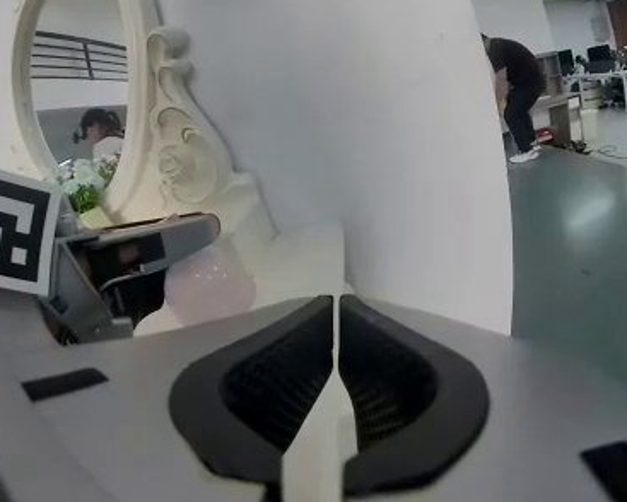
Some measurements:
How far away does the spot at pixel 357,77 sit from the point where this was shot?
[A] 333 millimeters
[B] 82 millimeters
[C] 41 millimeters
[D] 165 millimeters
A
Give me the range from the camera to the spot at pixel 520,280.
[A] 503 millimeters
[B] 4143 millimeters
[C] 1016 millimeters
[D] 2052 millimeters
C
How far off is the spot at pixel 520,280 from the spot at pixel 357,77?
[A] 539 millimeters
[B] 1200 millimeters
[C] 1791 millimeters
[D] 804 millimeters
B
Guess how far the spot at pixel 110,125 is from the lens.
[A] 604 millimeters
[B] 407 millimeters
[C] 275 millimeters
B
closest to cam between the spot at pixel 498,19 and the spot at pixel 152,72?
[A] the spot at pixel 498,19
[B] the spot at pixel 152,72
B
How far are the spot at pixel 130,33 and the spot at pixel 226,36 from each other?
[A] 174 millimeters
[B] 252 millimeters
A
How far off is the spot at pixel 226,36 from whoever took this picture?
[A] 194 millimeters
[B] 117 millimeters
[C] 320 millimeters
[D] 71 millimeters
C
